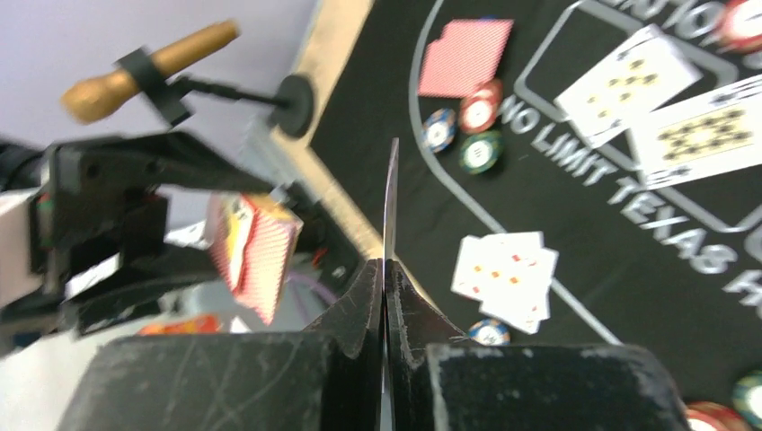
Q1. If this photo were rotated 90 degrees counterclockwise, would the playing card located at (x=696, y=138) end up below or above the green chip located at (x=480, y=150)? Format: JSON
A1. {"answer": "above"}

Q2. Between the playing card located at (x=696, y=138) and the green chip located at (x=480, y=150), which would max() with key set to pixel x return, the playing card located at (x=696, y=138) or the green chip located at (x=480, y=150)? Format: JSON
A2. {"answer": "the playing card"}

